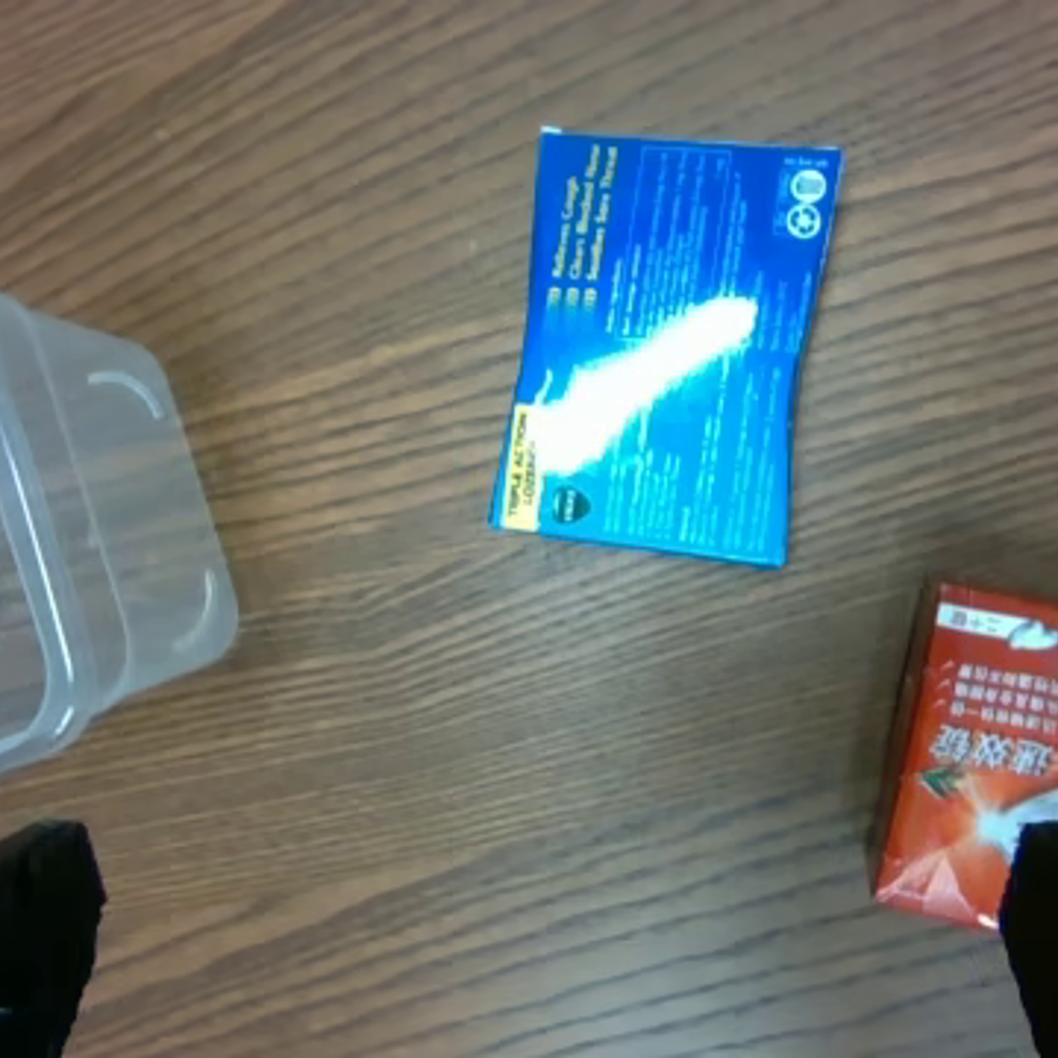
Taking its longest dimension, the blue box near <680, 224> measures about 11.0 centimetres.
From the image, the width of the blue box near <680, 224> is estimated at 7.4 centimetres.
